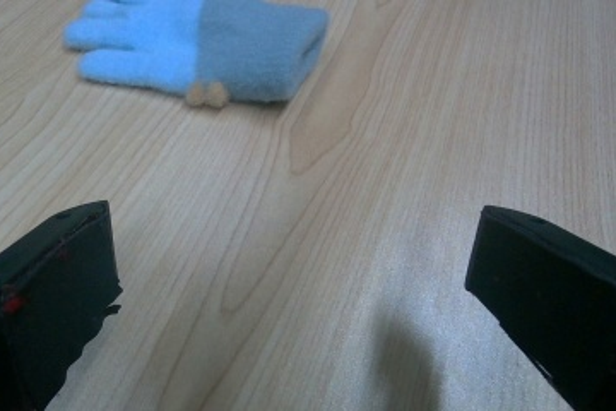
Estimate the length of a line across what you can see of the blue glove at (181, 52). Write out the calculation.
Physical span ≈ 11.0 cm
Edges: (88, 52), (319, 52)
Span in the image = 319 - 88 = 231 px
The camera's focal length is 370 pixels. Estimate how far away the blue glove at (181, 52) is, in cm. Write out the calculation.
Depth = focal length * physical span / span in the image = 370 * 11.0 / 231 = 17.6 cm
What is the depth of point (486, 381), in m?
0.103
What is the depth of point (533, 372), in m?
0.104
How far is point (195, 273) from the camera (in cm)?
12.2
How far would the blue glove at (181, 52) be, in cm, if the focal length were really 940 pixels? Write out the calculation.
Depth = focal length * physical span / span in the image = 940 * 11.0 / 231 = 44.8 cm
